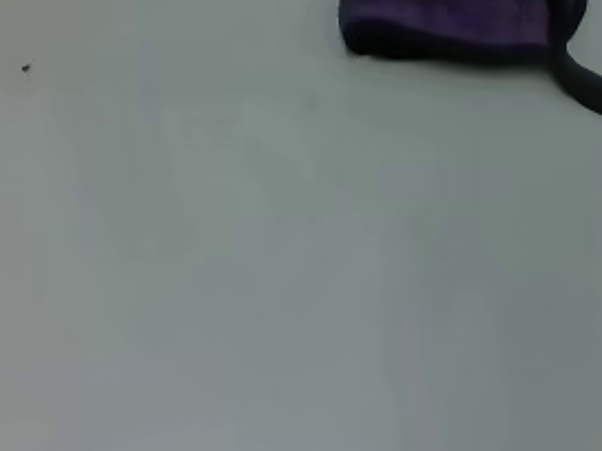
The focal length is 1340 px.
**Question:** I need to know if pixel (147, 191) is closer than 1 m to the camera.
**Answer:** Yes.

**Question:** how far away is pixel (153, 434) from the camera in this shot
Give it in meters.
**Answer:** 0.504 m.

**Question:** Is distance camera to pixel (147, 76) smaller than 0.3 m?
**Answer:** No.

**Question:** From where this photo was taken, how far away is pixel (14, 38)? Give it in meters.
**Answer:** 0.601 m.

**Question:** I'd like the distance from the camera to pixel (3, 124). Give it in meters.
**Answer:** 0.577 m.

